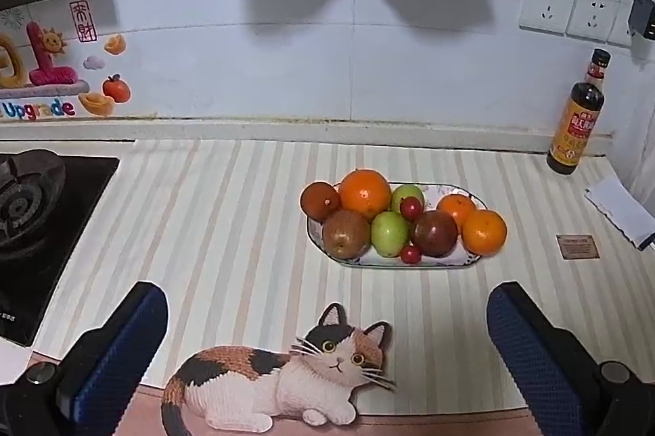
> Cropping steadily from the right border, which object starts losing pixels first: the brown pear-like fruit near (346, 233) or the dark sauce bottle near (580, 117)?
the dark sauce bottle
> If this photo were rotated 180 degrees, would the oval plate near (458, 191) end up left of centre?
yes
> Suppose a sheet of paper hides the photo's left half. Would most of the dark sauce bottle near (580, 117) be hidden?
no
